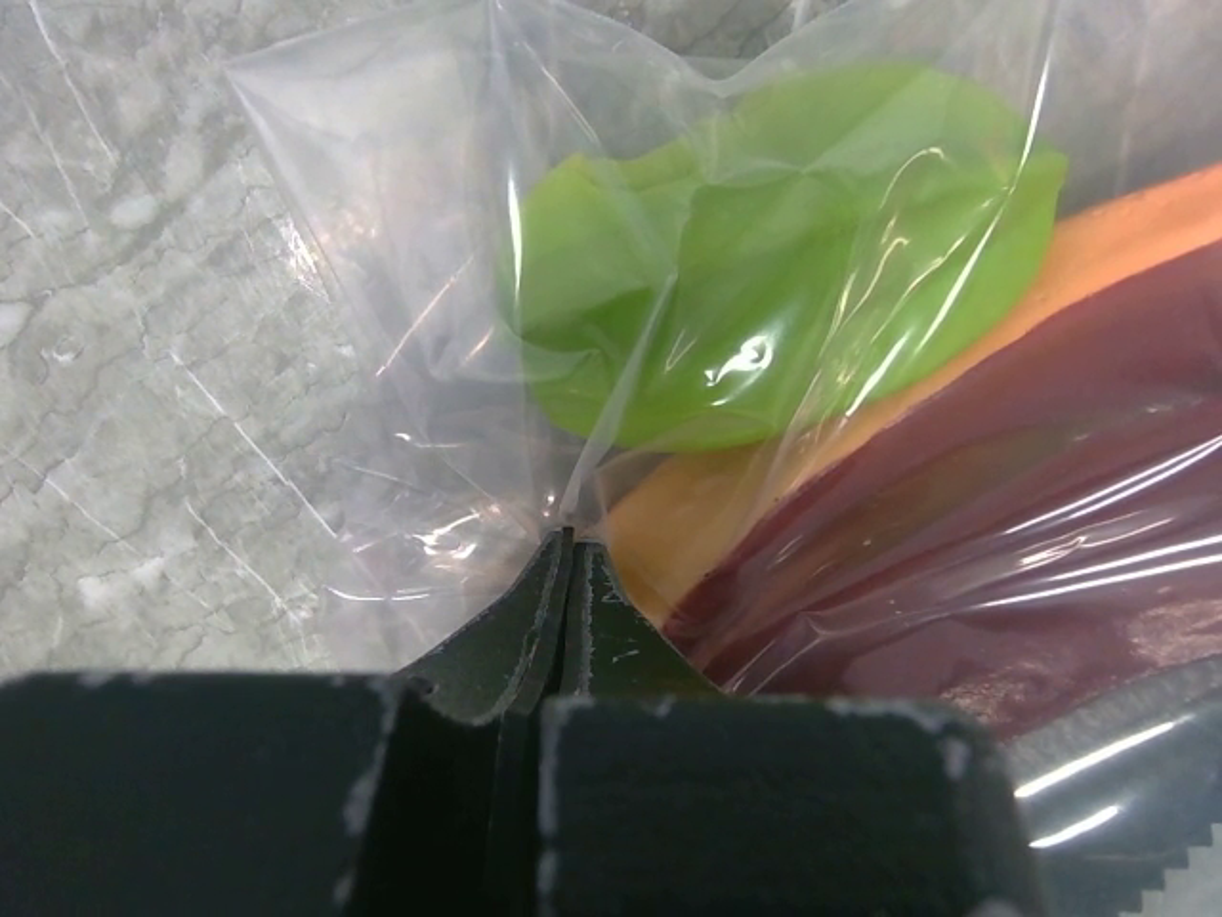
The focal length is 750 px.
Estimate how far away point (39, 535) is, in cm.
17.0
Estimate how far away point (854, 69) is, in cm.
14.5
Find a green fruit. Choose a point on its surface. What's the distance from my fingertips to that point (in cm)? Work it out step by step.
Where the fingertips would meet: pixel (578, 552), depth ≈ 14.9 cm
Green fruit: pixel (728, 287), depth ≈ 15.1 cm
Forward = object depth - fingertip depth = 15.1 - 14.9 = 0.2 cm
Right of the fingertips ≈ 3.0 cm
Down from the fingertips ≈ -5.3 cm
Distance = √(forward² + right² + down²) = √(0.2² + 3.0² + (-5.3)²) = 6.1 cm
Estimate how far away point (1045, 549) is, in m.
0.186
